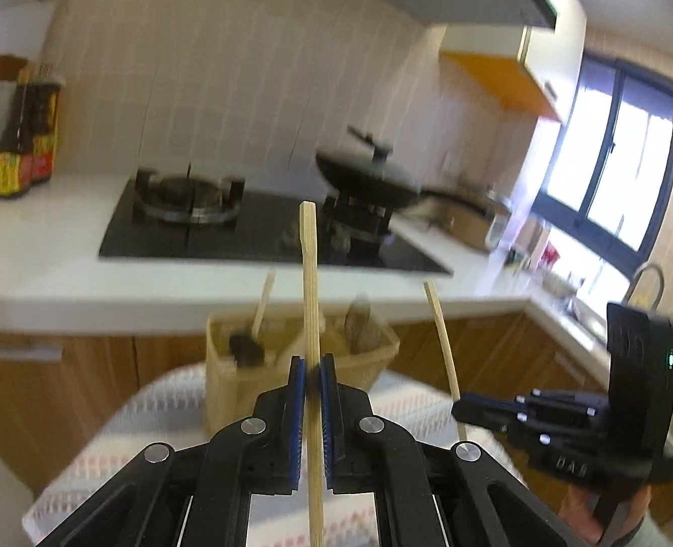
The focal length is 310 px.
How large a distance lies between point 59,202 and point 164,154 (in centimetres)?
36.0

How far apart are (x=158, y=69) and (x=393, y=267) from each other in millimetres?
768

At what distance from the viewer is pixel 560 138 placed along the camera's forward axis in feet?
4.125

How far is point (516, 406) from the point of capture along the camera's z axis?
0.538 ft

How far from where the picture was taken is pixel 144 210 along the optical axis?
0.470 m

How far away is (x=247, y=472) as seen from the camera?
2.34 inches

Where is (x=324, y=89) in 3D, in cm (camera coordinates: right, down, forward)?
(-2.6, -56.4, 83.1)

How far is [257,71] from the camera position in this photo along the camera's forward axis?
0.712 metres

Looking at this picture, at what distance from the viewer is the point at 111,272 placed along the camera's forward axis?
11.83 inches

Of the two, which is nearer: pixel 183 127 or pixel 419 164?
pixel 183 127

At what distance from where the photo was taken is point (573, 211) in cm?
122.4

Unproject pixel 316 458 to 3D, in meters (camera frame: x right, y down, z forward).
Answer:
(-0.008, 0.079, 0.117)

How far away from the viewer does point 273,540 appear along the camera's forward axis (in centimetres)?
20.9

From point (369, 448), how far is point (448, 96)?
1.310 m

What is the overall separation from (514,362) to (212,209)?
1.027m

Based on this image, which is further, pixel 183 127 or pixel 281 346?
pixel 183 127

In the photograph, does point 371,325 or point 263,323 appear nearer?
point 263,323

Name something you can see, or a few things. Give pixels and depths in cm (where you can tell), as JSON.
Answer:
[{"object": "sink", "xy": [581, 309]}, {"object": "wooden chopstick", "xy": [310, 298], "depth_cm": 13.6}, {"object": "black lidded pan", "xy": [375, 183], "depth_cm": 64.1}, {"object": "striped table mat", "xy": [153, 409], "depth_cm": 28.5}, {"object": "window", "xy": [616, 167]}, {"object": "black gas hob", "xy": [214, 228], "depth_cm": 49.8}]
